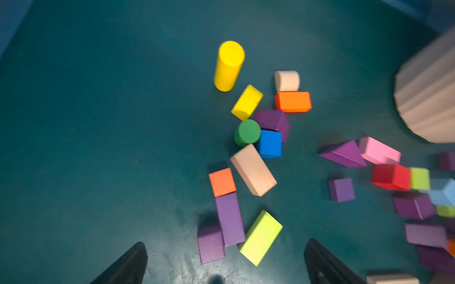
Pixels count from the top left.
the on-screen vertical direction for getting the orange cube at x=222, y=182 to the lime block at x=261, y=237 is down
To get to the spot where the orange cube at x=222, y=182 is, the oblong brick at x=230, y=218 should go, by the camera's axes, 1.0 cm to the left, 4.3 cm up and 0.4 cm forward.
